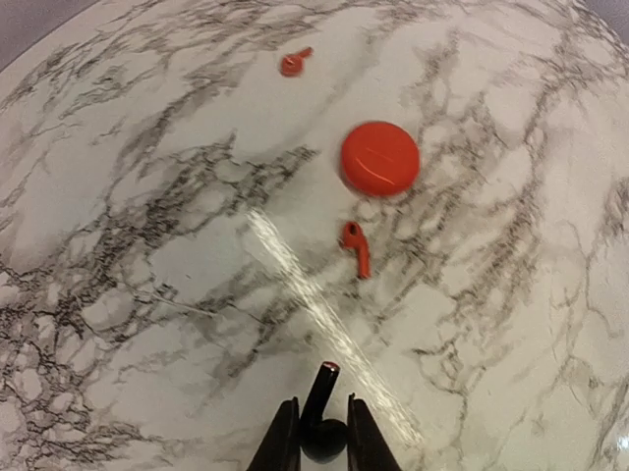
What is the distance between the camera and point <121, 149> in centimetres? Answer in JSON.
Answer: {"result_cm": 19.8}
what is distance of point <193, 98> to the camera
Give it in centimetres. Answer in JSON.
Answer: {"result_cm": 21.1}
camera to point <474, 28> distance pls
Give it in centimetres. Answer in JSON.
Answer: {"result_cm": 25.4}
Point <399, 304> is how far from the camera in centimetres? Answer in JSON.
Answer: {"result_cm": 18.3}
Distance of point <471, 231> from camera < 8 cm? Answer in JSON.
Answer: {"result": false}
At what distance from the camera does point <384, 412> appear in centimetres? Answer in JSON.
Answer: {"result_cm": 16.6}
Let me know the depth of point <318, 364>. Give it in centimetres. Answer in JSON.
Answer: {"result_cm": 17.2}
